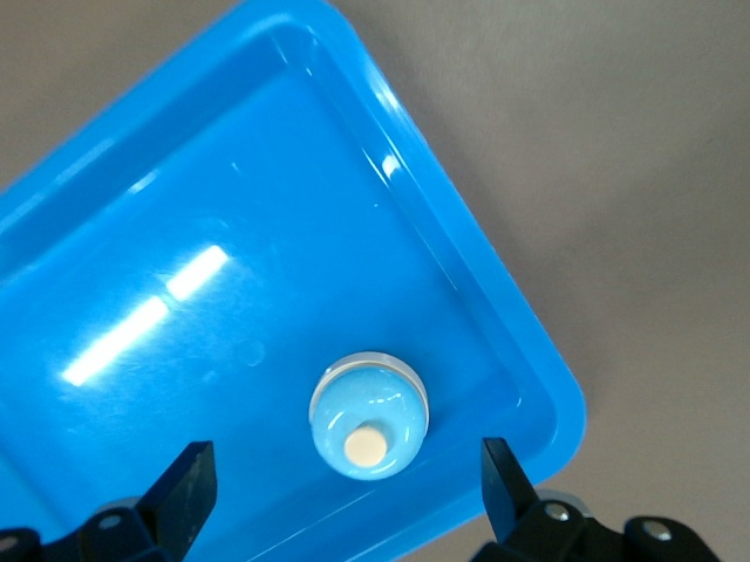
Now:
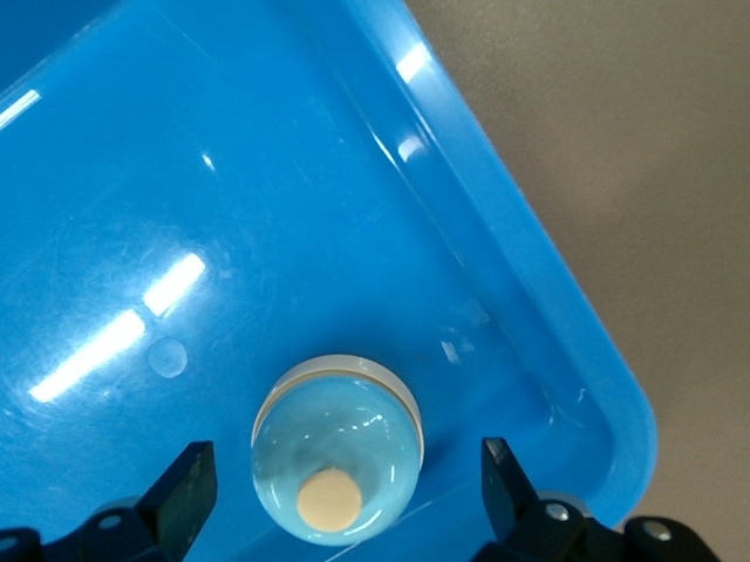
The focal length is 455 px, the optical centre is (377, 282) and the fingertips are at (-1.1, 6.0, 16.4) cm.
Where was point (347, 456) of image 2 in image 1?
[377, 418]
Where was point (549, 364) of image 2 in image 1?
[513, 359]
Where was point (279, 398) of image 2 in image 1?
[330, 381]
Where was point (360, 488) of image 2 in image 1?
[385, 440]
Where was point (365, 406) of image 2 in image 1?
[388, 387]
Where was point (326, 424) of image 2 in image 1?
[362, 398]
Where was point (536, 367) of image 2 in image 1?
[505, 359]
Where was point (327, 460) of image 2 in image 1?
[364, 421]
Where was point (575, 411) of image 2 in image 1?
[534, 393]
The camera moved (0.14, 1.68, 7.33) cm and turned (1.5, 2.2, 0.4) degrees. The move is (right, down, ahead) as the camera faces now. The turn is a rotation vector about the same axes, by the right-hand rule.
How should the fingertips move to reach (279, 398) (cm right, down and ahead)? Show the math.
Match in image 1: (330, 381)
Lens distortion: small
Corrected for the turn = (330, 381) rotated by (-1.5, -2.2, -0.4) degrees = (313, 394)
Shift in x = 313 − 279 = 34 px
Pixels from centre = 313 − 377 = -64 px
Depth = (focal length × move right − pixels from centre × move ahead) / shift = (455 × 0.14 − (-64) × 7.33) / 34 = (63.7 − (-469.12)) / 34 = 532.82 / 34 = 15.7 cm
Right of the camera = (x − centre x) × depth / focal length = (279 − 377) × 15.7 / 455 = -3.4 cm
Down from the camera = (y − centre y) × depth / focal length = (398 − 282) × 15.7 / 455 = 4.0 cm
From the fingertips = (right, down, depth) − fingertips = (-3.4, 4.0, 15.7) − (-1.1, 6.0, 16.4) = (-2.3, -2.0, -0.7) cm
If I closed now, would that point be between the fingertips? no
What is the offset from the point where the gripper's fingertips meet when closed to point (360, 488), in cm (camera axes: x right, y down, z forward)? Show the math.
Match in image 1: (385, 440)
Lens distortion: small
Corrected for the turn = (385, 440) rotated by (-1.5, -2.2, -0.4) degrees = (369, 453)
Shift in y = 453 − 488 = -35 px
Pixels from centre = 453 − 282 = 171 px
Depth = (focal length × move down − pixels from centre × move ahead) / shift = (455 × 1.68 − 171 × 7.33) / (-35) = (764.4 − 1253.43) / (-35) = -489.03 / (-35) = 14.0 cm
Right of the camera = (x − centre x) × depth / focal length = (360 − 377) × 14.0 / 455 = -0.5 cm
Down from the camera = (y − centre y) × depth / focal length = (488 − 282) × 14.0 / 455 = 6.3 cm
From the fingertips = (right, down, depth) − fingertips = (-0.5, 6.3, 14.0) − (-1.1, 6.0, 16.4) = (0.6, 0.3, -2.4) cm
If I closed now, would that point be between the fingertips? maybe
